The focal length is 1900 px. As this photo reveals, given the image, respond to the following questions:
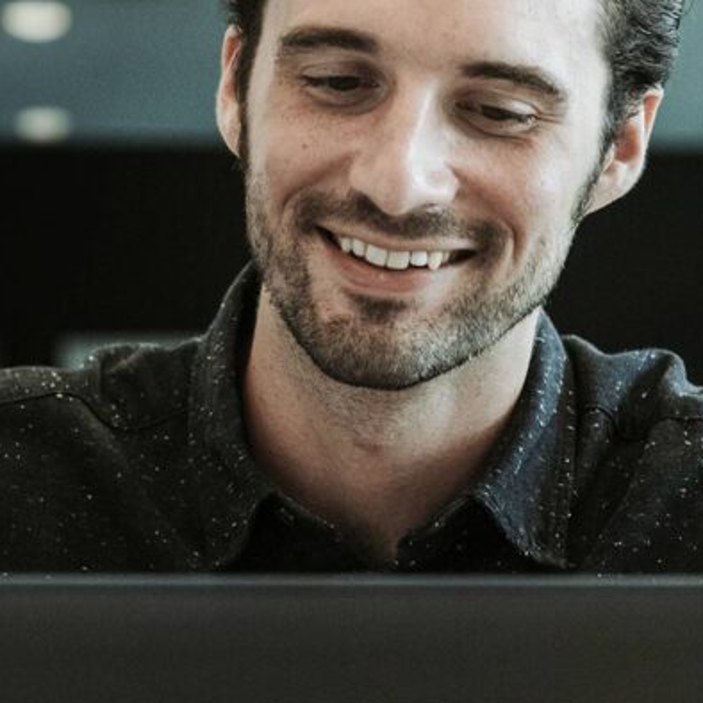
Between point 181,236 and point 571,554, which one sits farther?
point 181,236

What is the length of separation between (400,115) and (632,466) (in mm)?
344

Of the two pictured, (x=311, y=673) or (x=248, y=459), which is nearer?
(x=311, y=673)

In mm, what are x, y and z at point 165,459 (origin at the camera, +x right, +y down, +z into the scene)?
(-144, 84, 1472)

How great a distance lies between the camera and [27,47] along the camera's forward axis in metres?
3.63

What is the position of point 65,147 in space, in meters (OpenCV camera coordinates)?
(-0.54, -0.39, 3.61)

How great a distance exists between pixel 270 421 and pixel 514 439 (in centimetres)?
19

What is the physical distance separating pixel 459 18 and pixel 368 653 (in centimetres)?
72

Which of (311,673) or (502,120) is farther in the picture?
(502,120)

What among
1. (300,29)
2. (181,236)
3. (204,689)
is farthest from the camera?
(181,236)

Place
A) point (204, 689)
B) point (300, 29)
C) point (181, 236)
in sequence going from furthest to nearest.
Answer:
point (181, 236) → point (300, 29) → point (204, 689)

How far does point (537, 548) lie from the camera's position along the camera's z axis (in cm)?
139

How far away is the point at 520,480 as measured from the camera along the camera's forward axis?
1.40 meters

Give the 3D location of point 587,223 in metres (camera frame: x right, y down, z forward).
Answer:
(0.41, -0.22, 3.32)

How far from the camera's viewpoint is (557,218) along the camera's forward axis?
4.63ft

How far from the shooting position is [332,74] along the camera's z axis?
1.34 m

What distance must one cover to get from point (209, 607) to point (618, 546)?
78 centimetres

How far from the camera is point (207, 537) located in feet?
4.65

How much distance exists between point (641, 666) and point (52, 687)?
21 cm

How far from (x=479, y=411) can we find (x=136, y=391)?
0.28 m

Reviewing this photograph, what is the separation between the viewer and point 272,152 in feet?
4.55

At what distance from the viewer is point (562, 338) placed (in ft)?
5.21

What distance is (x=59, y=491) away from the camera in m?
1.46
